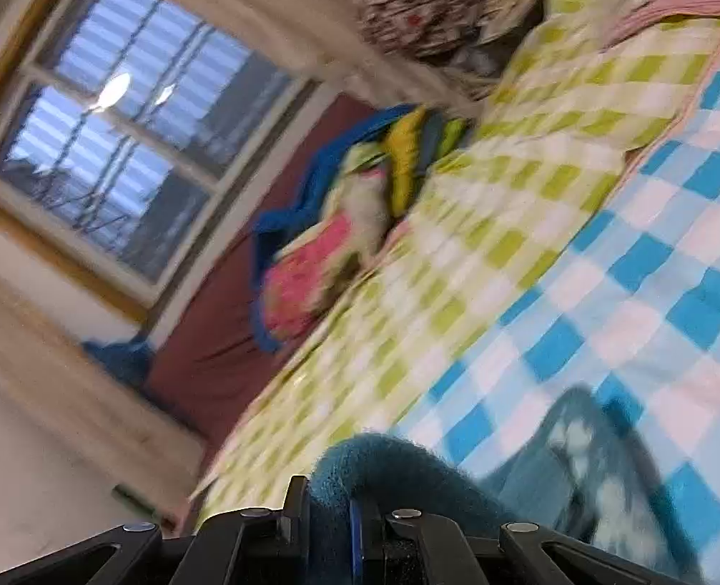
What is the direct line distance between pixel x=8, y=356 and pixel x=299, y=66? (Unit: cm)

189.1 cm.

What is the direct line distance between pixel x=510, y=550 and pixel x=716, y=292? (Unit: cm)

32.4 cm.

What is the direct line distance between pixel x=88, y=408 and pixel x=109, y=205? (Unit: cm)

101.4 cm.

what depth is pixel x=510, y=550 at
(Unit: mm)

80 mm.

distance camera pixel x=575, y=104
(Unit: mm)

730 mm.

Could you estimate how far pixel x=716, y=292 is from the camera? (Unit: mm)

311 mm.

